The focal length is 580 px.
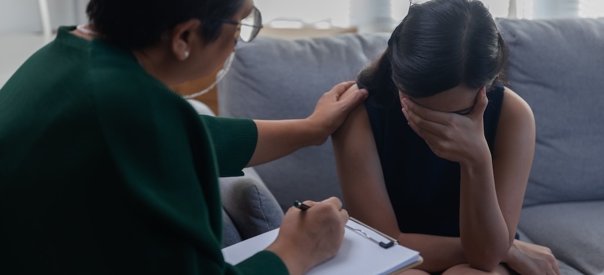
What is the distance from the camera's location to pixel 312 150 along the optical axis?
172 centimetres

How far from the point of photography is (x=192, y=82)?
7.99 feet

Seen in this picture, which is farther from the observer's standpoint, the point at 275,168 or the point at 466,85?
the point at 275,168

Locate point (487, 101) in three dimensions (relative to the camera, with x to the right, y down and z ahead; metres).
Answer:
(0.37, -0.07, 1.15)

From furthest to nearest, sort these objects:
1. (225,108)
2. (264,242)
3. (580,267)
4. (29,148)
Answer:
(225,108) > (580,267) > (264,242) > (29,148)

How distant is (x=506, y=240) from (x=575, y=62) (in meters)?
0.90

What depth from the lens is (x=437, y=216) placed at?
1.37 metres

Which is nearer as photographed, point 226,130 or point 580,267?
point 226,130

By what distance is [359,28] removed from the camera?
246cm

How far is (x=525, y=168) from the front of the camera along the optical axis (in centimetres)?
126

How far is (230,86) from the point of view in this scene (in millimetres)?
1800

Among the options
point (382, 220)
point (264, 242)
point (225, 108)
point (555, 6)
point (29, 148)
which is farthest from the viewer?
point (555, 6)

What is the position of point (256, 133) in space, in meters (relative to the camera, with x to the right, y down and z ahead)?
(-0.09, -0.01, 1.18)

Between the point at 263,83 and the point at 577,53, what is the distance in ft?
3.30

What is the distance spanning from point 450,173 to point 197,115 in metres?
0.80

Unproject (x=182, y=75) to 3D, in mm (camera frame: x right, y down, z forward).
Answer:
(-162, -84, 779)

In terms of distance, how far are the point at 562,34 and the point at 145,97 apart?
1612 millimetres

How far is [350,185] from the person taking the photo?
130cm

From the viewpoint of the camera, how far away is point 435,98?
1.12m

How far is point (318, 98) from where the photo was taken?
1.72 m

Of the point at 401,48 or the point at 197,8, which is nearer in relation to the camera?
the point at 197,8

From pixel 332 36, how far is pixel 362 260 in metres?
1.11

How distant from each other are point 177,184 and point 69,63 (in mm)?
205
